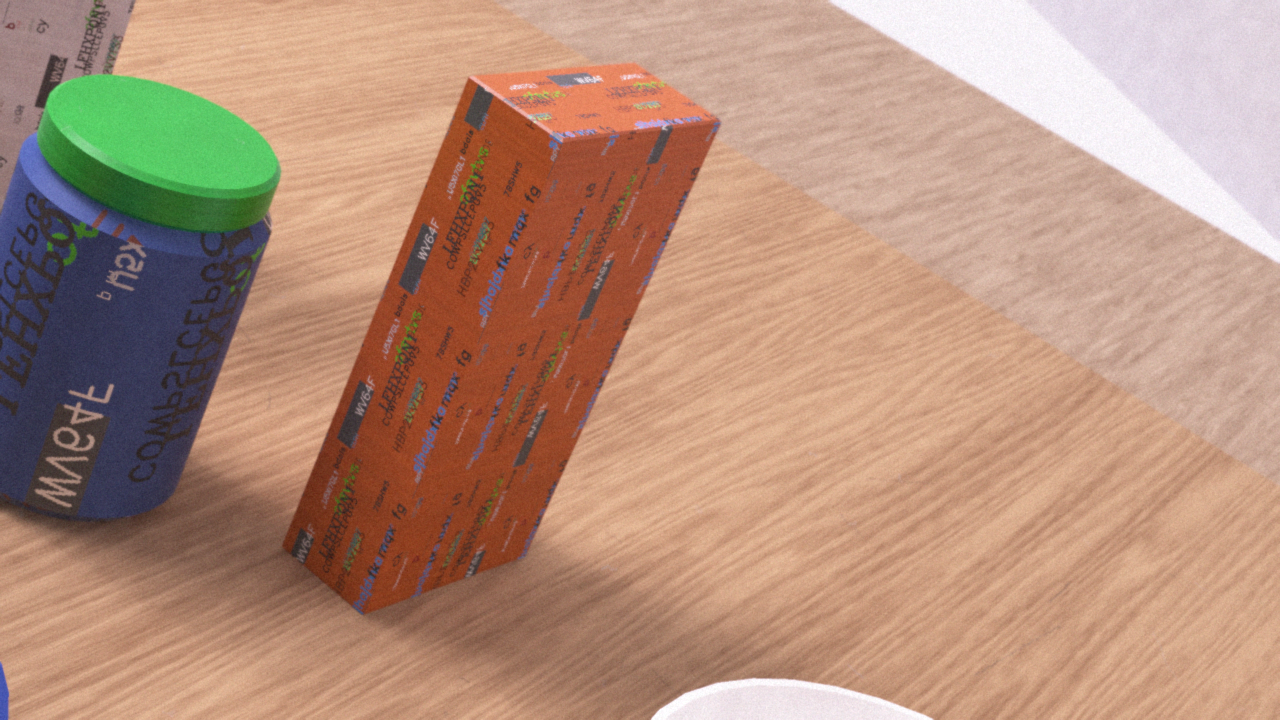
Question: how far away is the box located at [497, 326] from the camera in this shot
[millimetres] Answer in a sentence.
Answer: Seen from the camera, the box located at [497, 326] lies at a depth of 703 millimeters.

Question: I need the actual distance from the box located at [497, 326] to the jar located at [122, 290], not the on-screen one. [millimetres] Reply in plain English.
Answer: Straight-line distance, the box located at [497, 326] to the jar located at [122, 290]: 109 millimeters.

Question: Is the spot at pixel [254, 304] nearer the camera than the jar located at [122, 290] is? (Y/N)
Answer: N.

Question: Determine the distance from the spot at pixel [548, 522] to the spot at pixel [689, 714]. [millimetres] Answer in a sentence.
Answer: Going straight from the spot at pixel [548, 522] to the spot at pixel [689, 714] covers 150 millimeters.

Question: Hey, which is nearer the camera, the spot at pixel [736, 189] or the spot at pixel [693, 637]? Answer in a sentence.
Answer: Comparing the spot at pixel [736, 189] and the spot at pixel [693, 637], the smaller distance from the camera belongs to the spot at pixel [693, 637].

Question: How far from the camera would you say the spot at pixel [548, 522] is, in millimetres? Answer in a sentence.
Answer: The distance from the camera to the spot at pixel [548, 522] comes out to 839 millimeters.

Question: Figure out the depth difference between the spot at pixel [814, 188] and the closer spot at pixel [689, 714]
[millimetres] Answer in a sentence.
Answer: The spot at pixel [814, 188] is more remote from the camera than the spot at pixel [689, 714] by 3407 millimeters.

